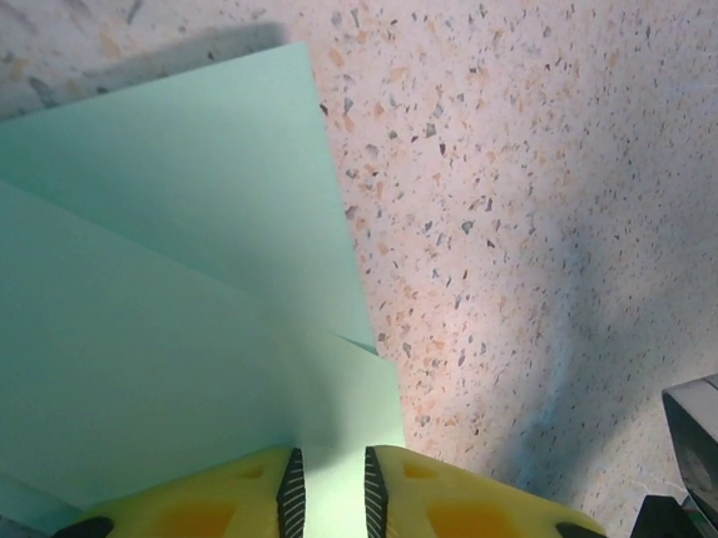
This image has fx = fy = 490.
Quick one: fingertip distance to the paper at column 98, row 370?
approx. 4.8 centimeters
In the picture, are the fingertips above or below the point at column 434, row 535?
above
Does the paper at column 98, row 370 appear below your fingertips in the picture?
no
